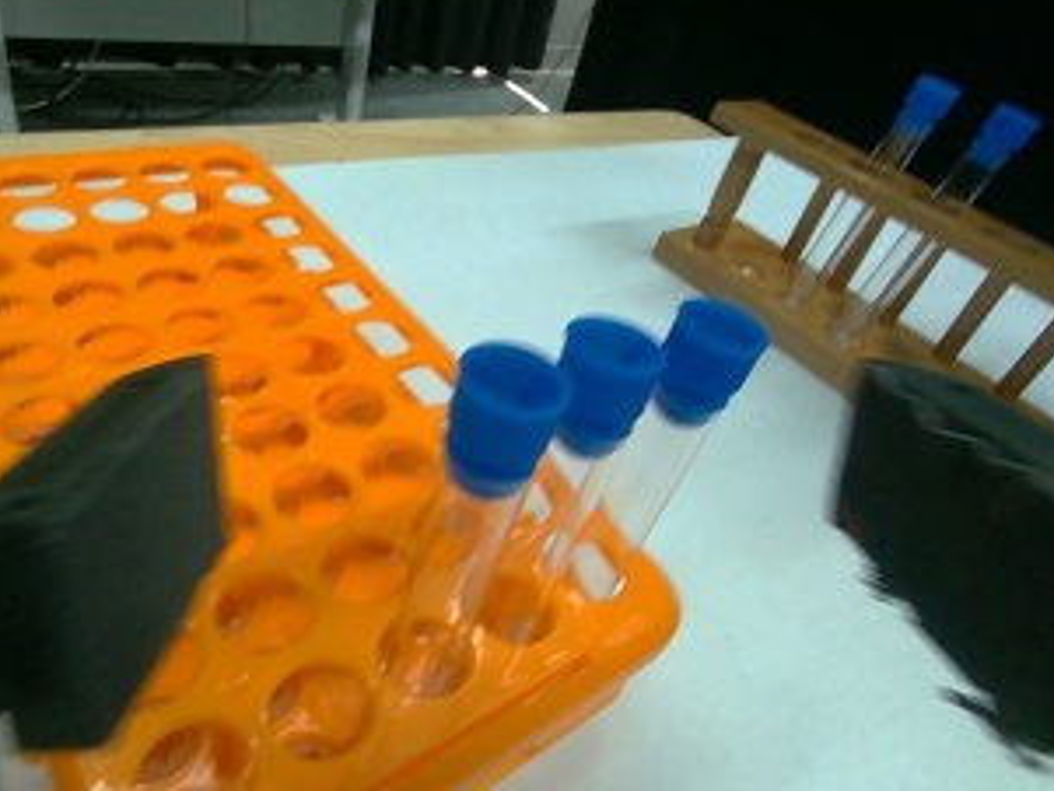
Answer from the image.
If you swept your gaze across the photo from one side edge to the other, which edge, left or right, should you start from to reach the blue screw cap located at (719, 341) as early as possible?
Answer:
Right
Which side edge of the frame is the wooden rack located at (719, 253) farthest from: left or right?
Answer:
Left
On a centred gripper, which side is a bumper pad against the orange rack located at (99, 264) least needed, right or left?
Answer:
Right
